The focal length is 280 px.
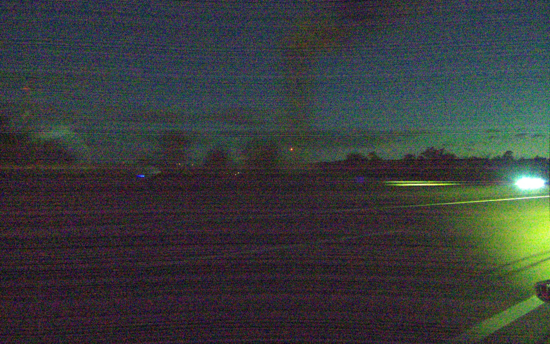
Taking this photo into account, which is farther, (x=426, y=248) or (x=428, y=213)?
(x=428, y=213)

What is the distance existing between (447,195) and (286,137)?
38.9ft

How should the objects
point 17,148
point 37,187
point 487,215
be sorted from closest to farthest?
point 37,187 < point 487,215 < point 17,148

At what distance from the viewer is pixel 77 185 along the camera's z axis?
330 inches

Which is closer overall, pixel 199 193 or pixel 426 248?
pixel 426 248

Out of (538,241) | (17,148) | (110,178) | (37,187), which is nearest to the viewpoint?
(538,241)

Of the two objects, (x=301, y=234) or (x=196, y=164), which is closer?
(x=301, y=234)

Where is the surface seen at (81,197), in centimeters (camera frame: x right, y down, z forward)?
(-558, 66, 804)

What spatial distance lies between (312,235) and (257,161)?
99.0 ft

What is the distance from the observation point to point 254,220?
869cm

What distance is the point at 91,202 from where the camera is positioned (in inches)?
321

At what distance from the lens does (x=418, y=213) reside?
11276 millimetres

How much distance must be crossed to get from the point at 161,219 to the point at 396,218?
766 centimetres

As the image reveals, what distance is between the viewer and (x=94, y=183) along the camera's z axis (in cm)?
865

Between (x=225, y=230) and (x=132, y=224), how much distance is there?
8.91 feet

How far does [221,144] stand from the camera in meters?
37.3

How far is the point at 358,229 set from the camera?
25.2ft

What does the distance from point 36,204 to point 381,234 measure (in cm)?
912

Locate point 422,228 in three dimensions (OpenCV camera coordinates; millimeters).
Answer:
(4154, 1500, 8041)

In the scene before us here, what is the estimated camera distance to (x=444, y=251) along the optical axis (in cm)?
574

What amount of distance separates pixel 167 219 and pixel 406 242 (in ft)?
21.7

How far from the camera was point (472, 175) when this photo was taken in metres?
65.3

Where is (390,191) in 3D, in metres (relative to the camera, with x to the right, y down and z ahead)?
(5.95, 0.89, 14.87)
